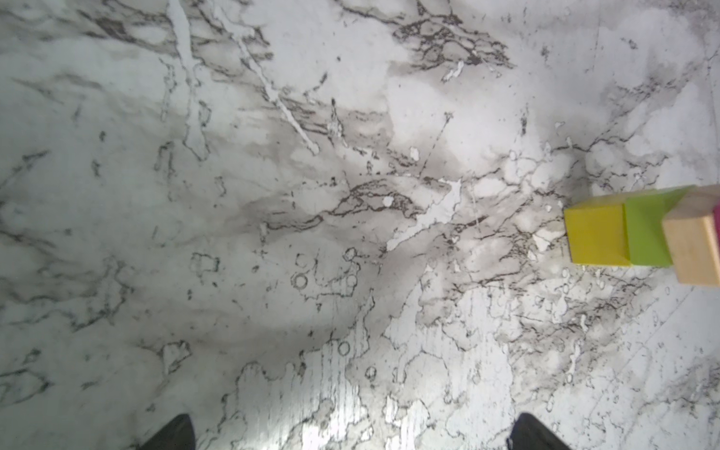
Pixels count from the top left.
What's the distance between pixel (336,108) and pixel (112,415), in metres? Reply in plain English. Approximately 0.122 meters.
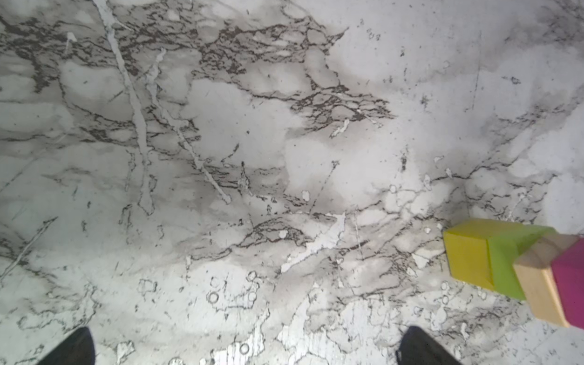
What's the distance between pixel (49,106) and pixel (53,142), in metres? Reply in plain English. Approximately 0.015 meters.
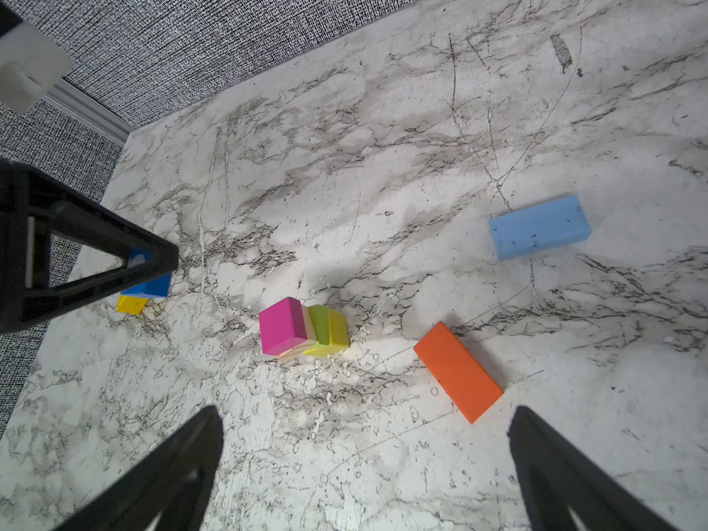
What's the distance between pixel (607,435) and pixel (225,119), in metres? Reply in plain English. Approximately 0.589 meters.
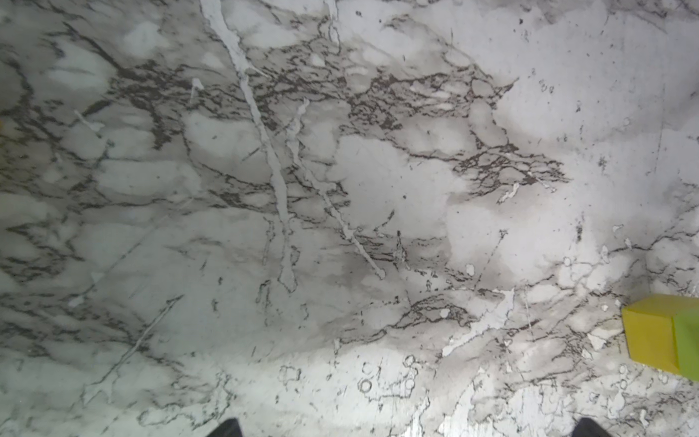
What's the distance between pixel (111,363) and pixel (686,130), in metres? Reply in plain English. Approximately 0.322 meters.
